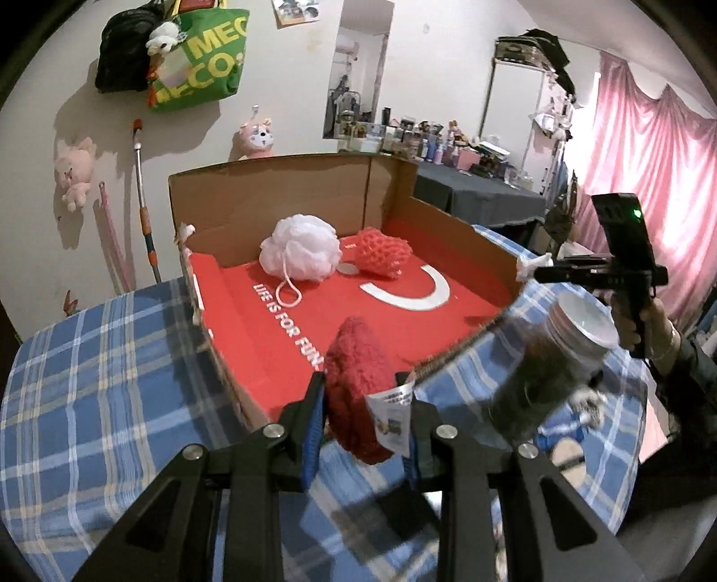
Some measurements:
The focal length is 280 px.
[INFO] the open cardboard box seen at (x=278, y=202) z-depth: 324 mm
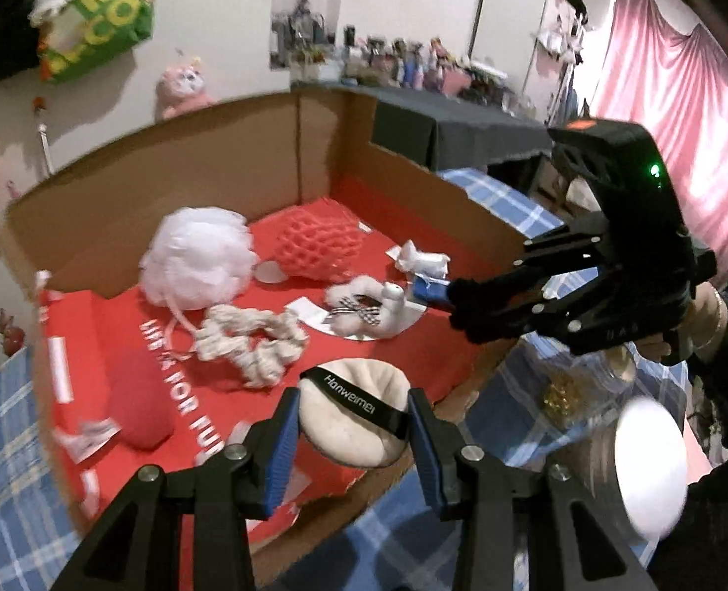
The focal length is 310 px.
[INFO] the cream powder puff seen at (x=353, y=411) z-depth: 106 mm
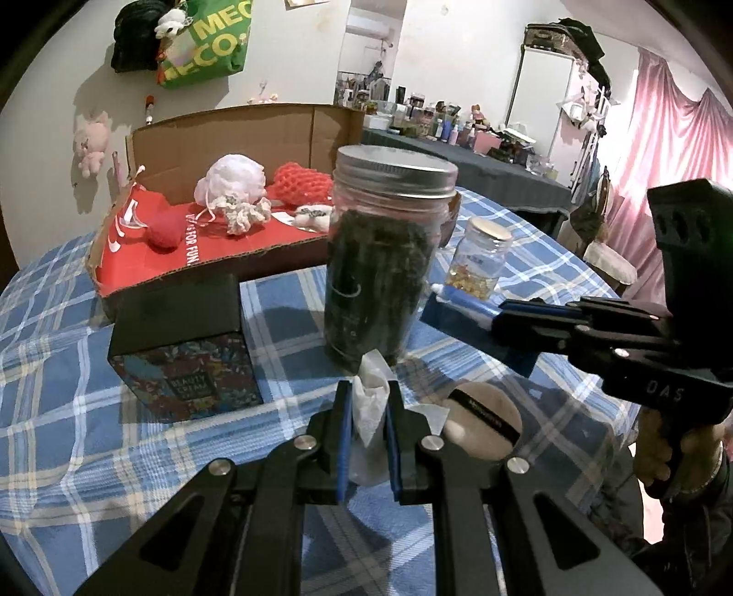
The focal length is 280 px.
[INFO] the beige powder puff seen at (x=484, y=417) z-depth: 150 mm
